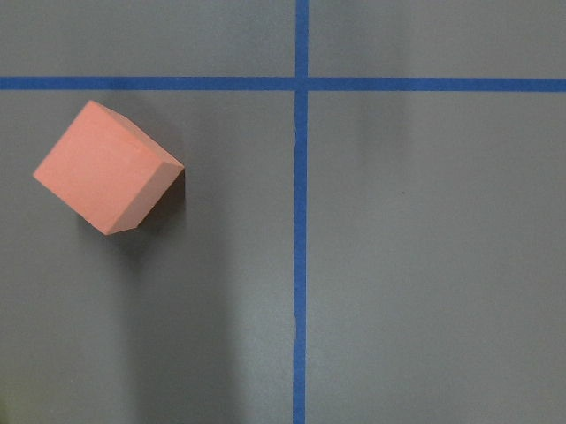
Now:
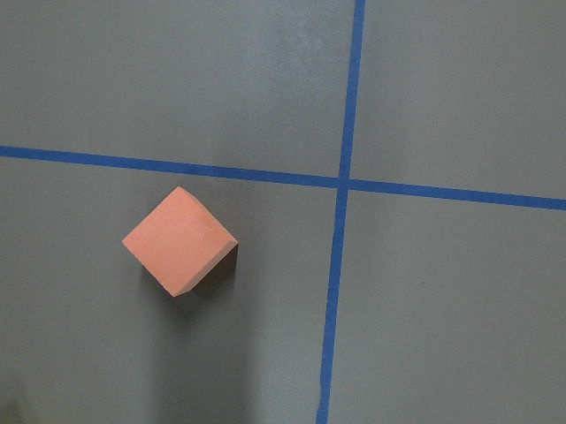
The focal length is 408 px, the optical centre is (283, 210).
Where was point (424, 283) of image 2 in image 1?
[404, 192]
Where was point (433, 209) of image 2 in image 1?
[410, 105]
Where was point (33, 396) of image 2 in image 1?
out of view
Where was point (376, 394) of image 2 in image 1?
[357, 319]
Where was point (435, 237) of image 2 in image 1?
[414, 138]
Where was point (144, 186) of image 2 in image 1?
[63, 111]
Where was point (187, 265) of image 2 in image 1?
[114, 195]
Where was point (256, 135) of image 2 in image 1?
[190, 34]
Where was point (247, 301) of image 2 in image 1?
[203, 233]
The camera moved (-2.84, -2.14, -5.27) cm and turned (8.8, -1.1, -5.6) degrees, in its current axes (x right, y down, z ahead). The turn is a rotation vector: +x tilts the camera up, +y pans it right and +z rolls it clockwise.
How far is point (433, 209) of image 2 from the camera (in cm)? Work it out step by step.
Match in image 1: (410, 105)
Lens distortion: small
Without the rotation = (410, 105) rotated by (-8.8, 1.1, 5.6) degrees = (422, 182)
Shift in y = 182 - 209 = -27 px
Pixels from centre = 182 - 210 = -28 px
Depth = (focal length * move down - pixels from centre * move ahead) / shift = (408 * (-2.14) - (-28) * (-5.27)) / (-27) = (-873.12 - 147.56) / (-27) = -1020.68 / (-27) = 37.8 cm
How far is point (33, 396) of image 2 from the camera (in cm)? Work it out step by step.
Match in image 1: out of view, so can't triangulate
Depth ~ 36.4 cm
